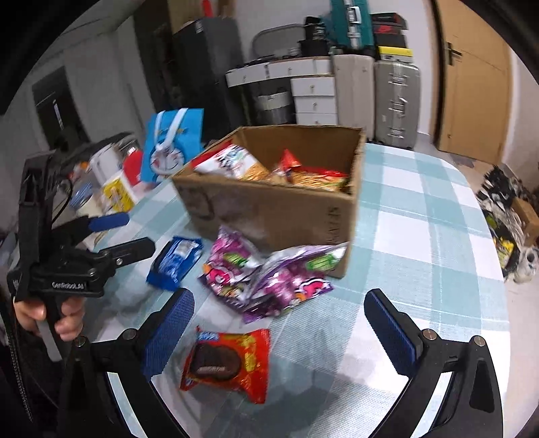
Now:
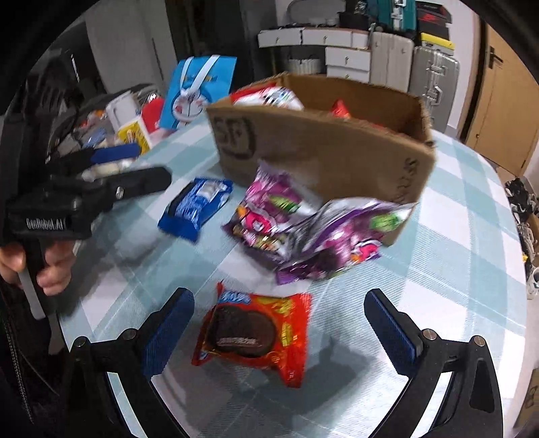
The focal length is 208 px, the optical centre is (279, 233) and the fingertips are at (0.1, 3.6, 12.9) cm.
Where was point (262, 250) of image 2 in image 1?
[226, 297]
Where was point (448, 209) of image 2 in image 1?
[407, 227]
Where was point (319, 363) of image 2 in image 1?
[283, 384]
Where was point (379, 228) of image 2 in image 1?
[317, 269]
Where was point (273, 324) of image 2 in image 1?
[237, 354]
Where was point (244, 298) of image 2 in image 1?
[214, 336]
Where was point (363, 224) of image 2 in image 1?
[300, 269]
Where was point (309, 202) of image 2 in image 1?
[255, 256]
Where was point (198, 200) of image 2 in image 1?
[176, 259]
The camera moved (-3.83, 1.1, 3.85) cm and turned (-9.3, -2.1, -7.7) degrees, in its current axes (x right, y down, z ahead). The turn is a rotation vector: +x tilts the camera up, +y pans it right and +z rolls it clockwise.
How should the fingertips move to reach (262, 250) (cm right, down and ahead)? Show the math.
In image 1: (226, 297)
Lens distortion: too large to triangulate
Estimated depth ≈ 17.6 cm
Right of the camera = (x - centre x) * depth / focal length = (262 - 279) * 17.6 / 208 = -1.4 cm
Down from the camera = (y - centre y) * depth / focal length = (250 - 233) * 17.6 / 208 = 1.4 cm
From the fingertips = (right, down, depth) - fingertips = (-1.4, 1.4, 17.6) - (0.1, 3.6, 12.9) = (-1.5, -2.2, 4.7) cm
Would the fingertips close on that exact spot? no
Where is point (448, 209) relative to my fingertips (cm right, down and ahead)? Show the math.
In image 1: (407, 227)
Lens distortion: too large to triangulate
Estimated depth ≈ 22.0 cm
Right of the camera ≈ 24.1 cm
Down from the camera ≈ -3.4 cm
From the fingertips = (right, down, depth) - fingertips = (24.1, -3.4, 22.0) - (0.1, 3.6, 12.9) = (24.0, -7.0, 9.1) cm
Would the fingertips close on that exact spot? no
